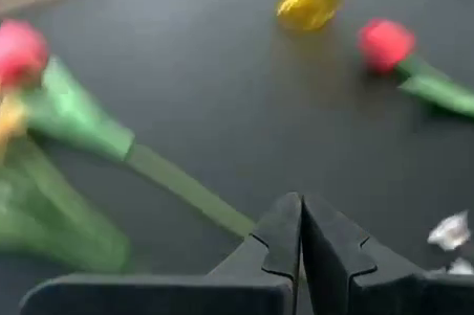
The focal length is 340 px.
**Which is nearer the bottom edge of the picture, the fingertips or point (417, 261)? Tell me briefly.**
Point (417, 261) is closer to the bottom edge than the fingertips.

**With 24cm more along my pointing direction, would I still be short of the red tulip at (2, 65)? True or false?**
False

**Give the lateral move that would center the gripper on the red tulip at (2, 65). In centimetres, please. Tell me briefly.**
Maybe 21.6cm to the left.

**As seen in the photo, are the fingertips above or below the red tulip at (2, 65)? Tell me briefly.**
The fingertips appear below the red tulip at (2, 65) in the photo.

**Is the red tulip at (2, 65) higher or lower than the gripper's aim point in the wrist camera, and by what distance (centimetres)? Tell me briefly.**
Around 3.0cm up, I think.

